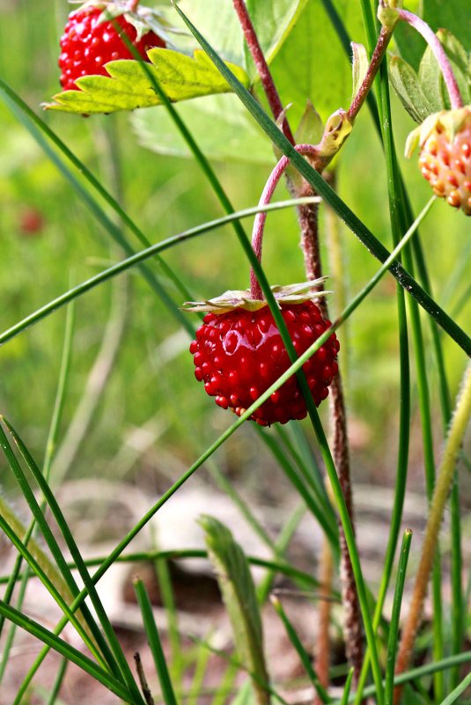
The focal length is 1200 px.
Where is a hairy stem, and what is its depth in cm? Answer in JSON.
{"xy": [341, 468], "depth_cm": 11.5}
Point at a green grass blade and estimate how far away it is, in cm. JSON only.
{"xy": [222, 437], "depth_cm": 8.9}
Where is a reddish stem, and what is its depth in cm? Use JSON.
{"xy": [262, 216], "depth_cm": 9.4}
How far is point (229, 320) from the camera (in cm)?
9.6
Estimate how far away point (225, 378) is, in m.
0.10
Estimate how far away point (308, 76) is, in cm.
12.1
